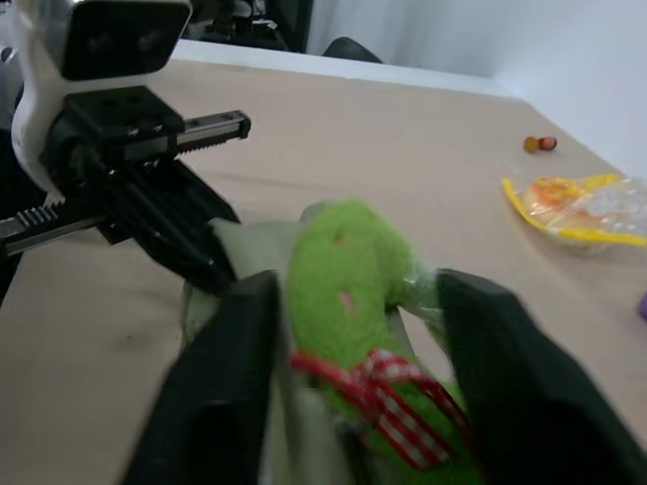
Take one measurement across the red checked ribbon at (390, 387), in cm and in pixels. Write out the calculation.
Physical size ≈ 1.4 cm
Edge pixels: (365, 418), (410, 364)
Apparent size = √((410 - 365)² + (418 - 364)²) = 70 px
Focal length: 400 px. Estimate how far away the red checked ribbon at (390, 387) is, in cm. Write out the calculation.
Depth = focal length · physical size / apparent size = 400 · 1.4 / 70 = 8.0 cm
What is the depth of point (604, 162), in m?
0.646
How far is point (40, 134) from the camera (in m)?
0.149
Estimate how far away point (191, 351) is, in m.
0.071
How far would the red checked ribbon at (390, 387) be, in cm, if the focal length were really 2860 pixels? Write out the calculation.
Depth = focal length · physical size / apparent size = 2860 · 1.4 / 70 = 57.2 cm
